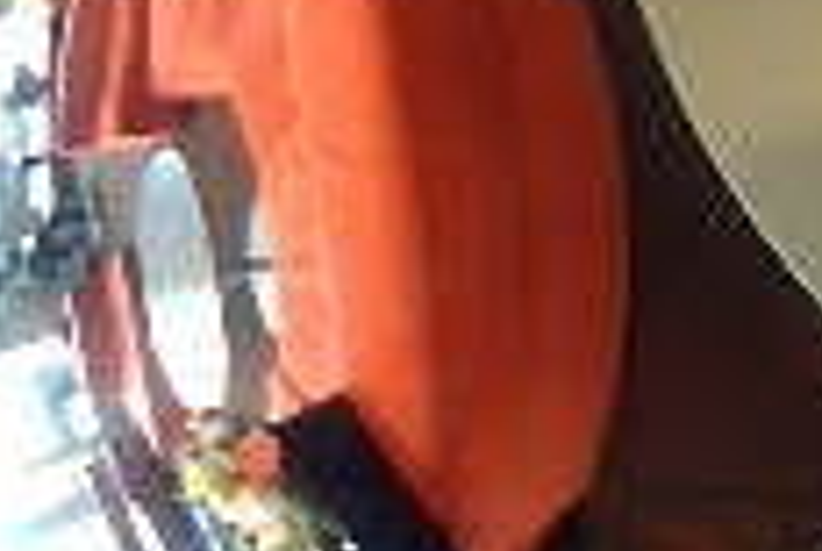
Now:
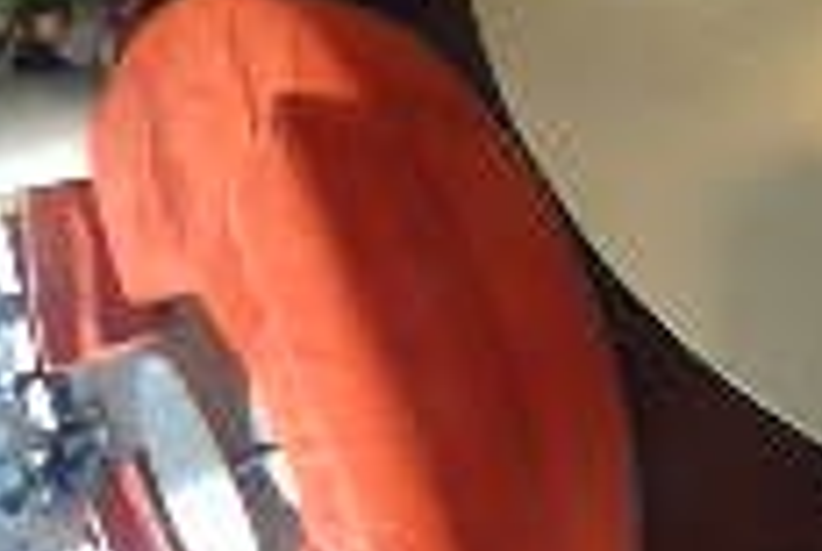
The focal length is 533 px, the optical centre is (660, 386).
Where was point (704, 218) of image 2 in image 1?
[783, 77]
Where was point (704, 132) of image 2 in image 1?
out of view
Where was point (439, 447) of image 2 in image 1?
[438, 279]
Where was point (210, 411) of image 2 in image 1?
[211, 218]
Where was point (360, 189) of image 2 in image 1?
[426, 8]
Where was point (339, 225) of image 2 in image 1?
[396, 35]
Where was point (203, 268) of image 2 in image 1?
[241, 68]
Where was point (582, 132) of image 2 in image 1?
out of view
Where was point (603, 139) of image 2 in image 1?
out of view
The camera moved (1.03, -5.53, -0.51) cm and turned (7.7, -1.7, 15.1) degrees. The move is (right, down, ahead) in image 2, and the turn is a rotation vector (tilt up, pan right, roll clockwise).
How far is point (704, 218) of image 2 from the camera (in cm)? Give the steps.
Same point in image 1: (783, 77)
Lens distortion: too large to triangulate
Depth ≈ 30.6 cm
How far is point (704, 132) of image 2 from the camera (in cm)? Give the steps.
Same point in image 1: out of view, so can't triangulate
Depth ≈ 29.2 cm
